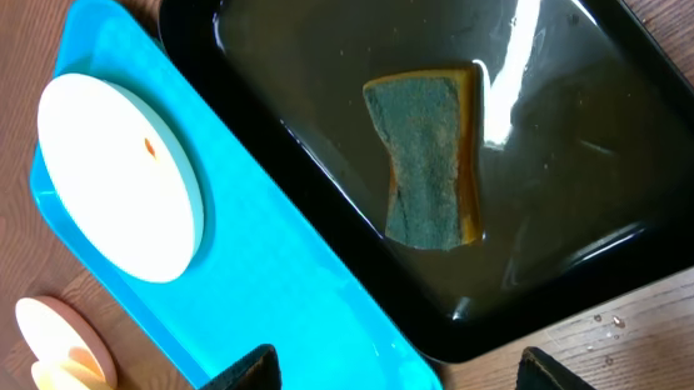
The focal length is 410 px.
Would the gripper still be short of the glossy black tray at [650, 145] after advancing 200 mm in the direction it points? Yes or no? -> No.
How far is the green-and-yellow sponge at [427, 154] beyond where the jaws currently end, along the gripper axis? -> 5.3 in more.
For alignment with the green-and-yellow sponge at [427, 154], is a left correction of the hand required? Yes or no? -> No.
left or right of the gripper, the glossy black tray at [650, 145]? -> Pretty sure it's right.
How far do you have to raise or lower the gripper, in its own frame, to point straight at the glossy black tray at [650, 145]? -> Go 1.0 in up.
